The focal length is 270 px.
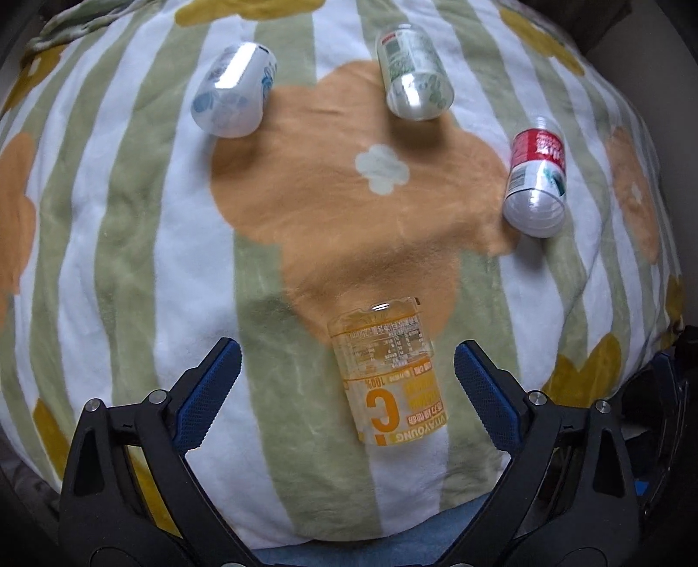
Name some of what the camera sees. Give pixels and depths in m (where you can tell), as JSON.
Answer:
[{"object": "striped flower blanket", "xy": [131, 244], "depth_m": 0.165}, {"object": "clear orange-printed cup", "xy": [388, 380]}]

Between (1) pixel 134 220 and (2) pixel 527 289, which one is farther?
(2) pixel 527 289

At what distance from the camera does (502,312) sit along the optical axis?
19.5 centimetres

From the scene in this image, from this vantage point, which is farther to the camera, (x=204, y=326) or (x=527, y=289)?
(x=527, y=289)

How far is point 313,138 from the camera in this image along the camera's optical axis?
207mm

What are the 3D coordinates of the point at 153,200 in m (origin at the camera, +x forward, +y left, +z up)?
(0.177, 0.163, 0.056)

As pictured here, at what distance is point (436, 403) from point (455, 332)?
0.073m

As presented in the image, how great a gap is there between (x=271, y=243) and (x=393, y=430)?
143mm

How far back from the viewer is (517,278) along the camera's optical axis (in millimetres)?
204

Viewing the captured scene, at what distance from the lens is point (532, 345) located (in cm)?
18.8

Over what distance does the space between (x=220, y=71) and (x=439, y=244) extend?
8.83 inches

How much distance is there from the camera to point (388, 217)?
19.9cm

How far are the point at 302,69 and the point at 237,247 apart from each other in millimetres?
200

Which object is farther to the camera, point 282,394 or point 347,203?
point 347,203

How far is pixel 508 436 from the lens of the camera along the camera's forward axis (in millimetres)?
57

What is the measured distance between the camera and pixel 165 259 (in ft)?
0.550

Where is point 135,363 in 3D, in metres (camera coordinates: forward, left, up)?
(0.142, 0.157, -0.070)

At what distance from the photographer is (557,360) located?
0.643 feet
